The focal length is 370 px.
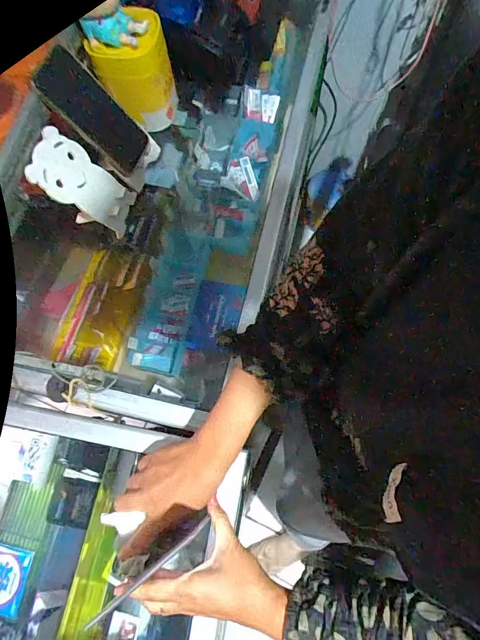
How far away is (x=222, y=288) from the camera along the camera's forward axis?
0.67 m

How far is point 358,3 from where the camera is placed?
2.877 feet

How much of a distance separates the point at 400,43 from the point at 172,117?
0.70m

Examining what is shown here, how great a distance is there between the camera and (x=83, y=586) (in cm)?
57.1

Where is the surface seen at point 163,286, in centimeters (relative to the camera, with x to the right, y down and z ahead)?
(-14.6, -6.3, 71.0)

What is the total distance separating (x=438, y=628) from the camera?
29.8 cm

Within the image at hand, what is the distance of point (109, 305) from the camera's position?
851 millimetres

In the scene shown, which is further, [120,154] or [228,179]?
[228,179]

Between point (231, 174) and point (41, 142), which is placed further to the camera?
point (231, 174)

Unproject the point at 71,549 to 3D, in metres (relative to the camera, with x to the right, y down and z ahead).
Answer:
(-0.340, 0.464, 0.752)

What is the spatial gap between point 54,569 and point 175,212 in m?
0.73

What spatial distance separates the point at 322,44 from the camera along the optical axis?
841mm

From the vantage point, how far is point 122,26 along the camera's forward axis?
0.52 m

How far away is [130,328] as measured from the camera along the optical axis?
873 mm

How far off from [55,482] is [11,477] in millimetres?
117

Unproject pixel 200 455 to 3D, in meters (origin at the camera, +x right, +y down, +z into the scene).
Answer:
(-0.042, 0.143, 0.395)

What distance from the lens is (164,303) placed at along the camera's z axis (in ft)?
2.31

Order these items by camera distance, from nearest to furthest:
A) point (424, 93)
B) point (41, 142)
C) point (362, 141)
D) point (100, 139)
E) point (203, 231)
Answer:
point (41, 142) < point (100, 139) < point (203, 231) < point (424, 93) < point (362, 141)

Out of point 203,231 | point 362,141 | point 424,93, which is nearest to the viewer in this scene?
point 203,231

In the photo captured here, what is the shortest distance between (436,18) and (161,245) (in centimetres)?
74.5

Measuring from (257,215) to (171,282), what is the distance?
0.22 meters

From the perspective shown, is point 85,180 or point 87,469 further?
point 87,469

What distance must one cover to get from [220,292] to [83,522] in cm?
52.0
